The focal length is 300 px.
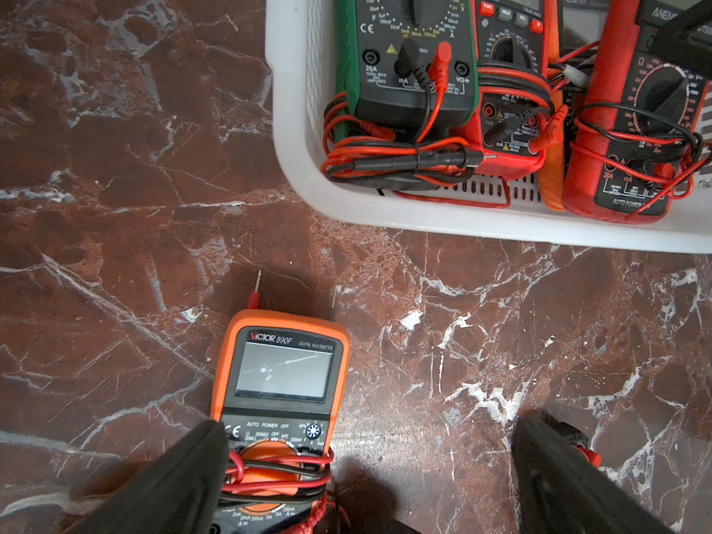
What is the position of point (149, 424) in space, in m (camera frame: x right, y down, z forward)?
(-0.143, 0.102, 0.215)

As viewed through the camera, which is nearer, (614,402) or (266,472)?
(266,472)

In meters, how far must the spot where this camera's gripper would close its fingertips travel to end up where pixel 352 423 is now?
0.172

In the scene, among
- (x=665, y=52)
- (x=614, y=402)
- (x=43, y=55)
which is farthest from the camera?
(x=614, y=402)

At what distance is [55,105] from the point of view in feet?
0.656

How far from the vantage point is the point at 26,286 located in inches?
7.77

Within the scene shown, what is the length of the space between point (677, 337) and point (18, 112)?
651 millimetres

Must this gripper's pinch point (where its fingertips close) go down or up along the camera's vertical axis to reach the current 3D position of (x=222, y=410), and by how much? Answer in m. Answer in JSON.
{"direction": "down", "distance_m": 0.031}

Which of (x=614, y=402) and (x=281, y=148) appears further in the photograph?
(x=614, y=402)

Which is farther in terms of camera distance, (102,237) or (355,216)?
(102,237)

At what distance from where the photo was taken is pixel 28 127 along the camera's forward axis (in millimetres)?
197

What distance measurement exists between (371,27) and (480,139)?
0.098 meters

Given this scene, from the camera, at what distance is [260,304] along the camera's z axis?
0.232 m

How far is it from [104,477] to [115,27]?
282mm

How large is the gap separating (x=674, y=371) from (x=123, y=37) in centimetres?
62.7

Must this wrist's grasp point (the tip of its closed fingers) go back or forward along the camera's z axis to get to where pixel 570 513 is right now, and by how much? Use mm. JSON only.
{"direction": "back", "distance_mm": 28}

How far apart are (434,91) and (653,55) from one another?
0.500 feet

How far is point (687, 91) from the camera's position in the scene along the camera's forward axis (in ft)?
0.689

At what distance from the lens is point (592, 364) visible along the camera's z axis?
0.318 metres

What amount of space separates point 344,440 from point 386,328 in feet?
0.303

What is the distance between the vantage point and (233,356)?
0.611 ft

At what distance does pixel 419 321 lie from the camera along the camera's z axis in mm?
265

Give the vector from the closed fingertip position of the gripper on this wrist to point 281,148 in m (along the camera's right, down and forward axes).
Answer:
(-0.037, -0.099, 0.038)

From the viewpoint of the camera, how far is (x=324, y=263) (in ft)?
0.799

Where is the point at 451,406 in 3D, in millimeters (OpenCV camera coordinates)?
(89, 120, 274)

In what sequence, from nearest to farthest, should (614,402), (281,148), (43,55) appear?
(281,148), (43,55), (614,402)

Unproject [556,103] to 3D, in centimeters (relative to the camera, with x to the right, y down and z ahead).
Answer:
(16.6, -12.7, 23.9)
